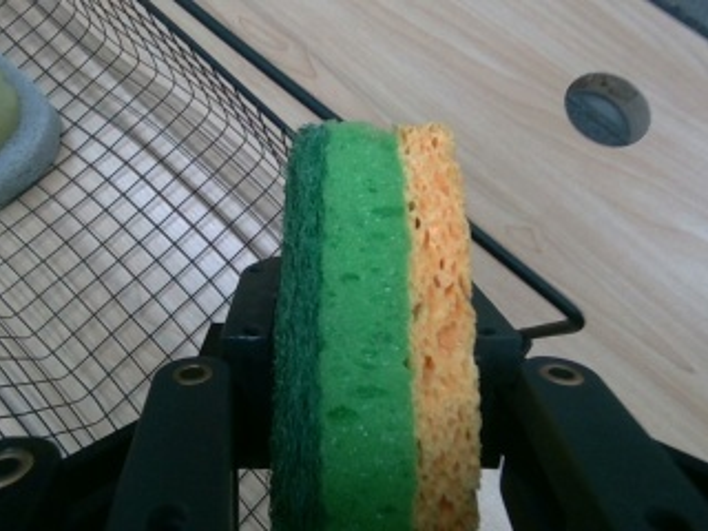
How much distance separates the camera from the small round grey disc near column 607, row 107? Round it. Tell me briefly.
Somewhere near 31 cm.
Compare the surface at column 430, row 361 with the surface at column 224, row 310: which one is closer to the camera? Tell me briefly.
Closer: the surface at column 430, row 361
Check which of the surface at column 441, row 32 and the surface at column 357, row 226 is farther from the camera. Tell me briefly.
Probably the surface at column 441, row 32.
What's the z-distance of the surface at column 310, row 38 from the camera? Round it. Tell me briefly.
About 28 cm.
Checking: how far is the surface at column 702, row 332 from my camera right now? Round it. Tell me briefly.
Depth: 25 cm.
Depth estimate for the surface at column 498, row 277, please. Round it. Tell me briefly.
Roughly 25 cm.
Estimate the real-world distance between the small round grey disc near column 607, row 107 and the surface at column 441, row 32. Round it. Tell me briefly.
Best guess: 11 cm.
Distance, the surface at column 702, row 332 to the surface at column 224, row 310? Round it. Tell me briefly.
Looks like 24 cm.
